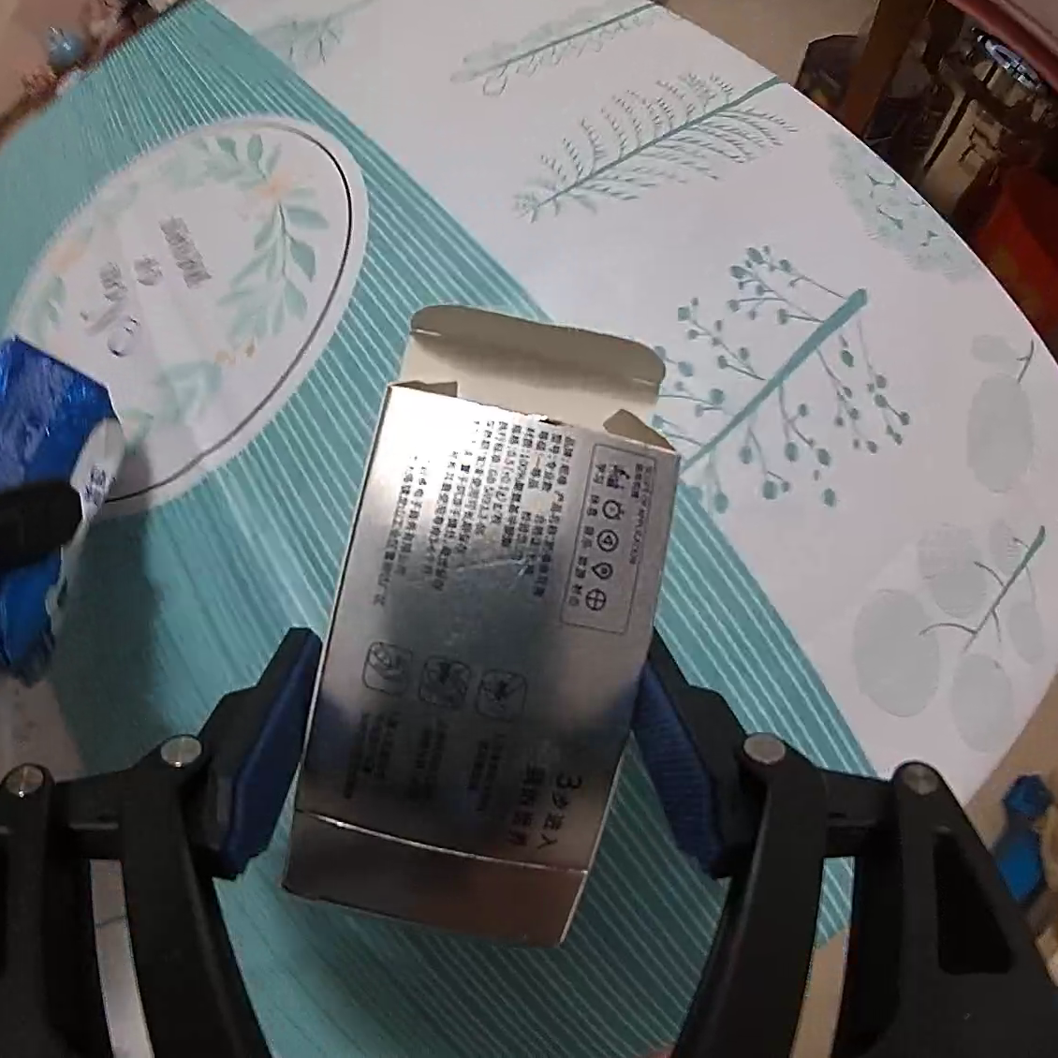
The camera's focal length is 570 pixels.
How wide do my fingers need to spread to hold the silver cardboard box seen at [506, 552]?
The true width of the silver cardboard box seen at [506, 552] is 0.06 m.
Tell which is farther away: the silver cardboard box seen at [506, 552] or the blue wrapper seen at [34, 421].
As for the silver cardboard box seen at [506, 552] and the blue wrapper seen at [34, 421], the farther away is the blue wrapper.
